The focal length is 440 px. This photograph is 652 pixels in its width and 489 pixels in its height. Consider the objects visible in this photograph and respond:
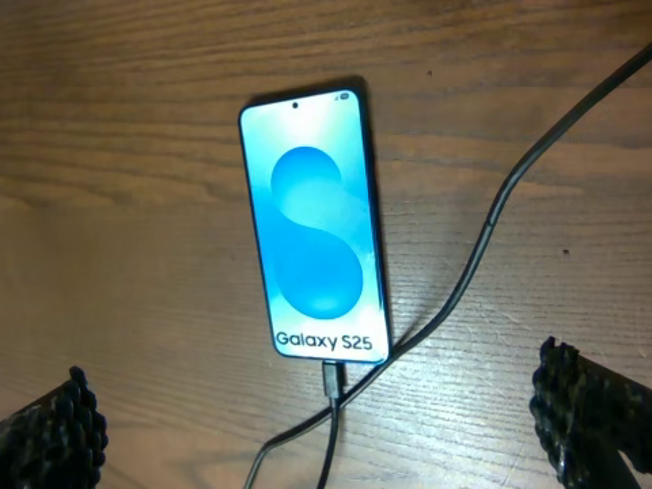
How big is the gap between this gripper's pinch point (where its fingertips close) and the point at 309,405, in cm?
21.5

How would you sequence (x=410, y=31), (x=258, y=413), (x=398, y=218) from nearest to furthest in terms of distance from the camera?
(x=410, y=31)
(x=398, y=218)
(x=258, y=413)

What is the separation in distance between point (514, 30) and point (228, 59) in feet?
0.499

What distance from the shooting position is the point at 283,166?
0.251 meters

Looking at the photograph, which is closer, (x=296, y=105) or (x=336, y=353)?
(x=296, y=105)

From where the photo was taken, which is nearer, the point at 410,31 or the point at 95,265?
the point at 410,31

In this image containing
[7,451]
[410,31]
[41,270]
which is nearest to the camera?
[7,451]

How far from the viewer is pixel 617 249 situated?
8.54 inches

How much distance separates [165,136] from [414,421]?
240mm

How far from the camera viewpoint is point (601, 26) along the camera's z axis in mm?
198

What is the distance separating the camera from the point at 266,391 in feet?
1.000

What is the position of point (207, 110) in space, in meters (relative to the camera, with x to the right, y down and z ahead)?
(-0.073, -0.082, 0.267)

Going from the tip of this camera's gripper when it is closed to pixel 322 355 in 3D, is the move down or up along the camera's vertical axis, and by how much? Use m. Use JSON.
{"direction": "down", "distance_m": 0.034}

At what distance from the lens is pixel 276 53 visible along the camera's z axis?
0.803 ft

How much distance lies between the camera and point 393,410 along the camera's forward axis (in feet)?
0.909

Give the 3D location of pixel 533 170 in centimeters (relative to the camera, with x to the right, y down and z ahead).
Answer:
(10.1, -3.6, 22.0)

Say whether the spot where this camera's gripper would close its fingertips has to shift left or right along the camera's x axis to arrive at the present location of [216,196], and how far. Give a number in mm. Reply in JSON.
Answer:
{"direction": "left", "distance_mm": 65}

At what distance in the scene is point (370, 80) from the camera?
0.765 ft

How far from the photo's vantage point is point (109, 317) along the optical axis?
33.7 centimetres

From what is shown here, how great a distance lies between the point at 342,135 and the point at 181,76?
0.371 ft

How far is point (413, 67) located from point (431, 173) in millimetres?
54

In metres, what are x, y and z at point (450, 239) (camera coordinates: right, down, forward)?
(0.066, -0.003, 0.240)

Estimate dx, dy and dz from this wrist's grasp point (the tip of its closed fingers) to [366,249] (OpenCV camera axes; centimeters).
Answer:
(2.7, -3.2, 15.3)

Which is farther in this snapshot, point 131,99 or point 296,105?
point 131,99

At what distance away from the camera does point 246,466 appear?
32.9 centimetres

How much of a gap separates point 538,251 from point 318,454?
0.643ft

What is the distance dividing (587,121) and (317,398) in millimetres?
220
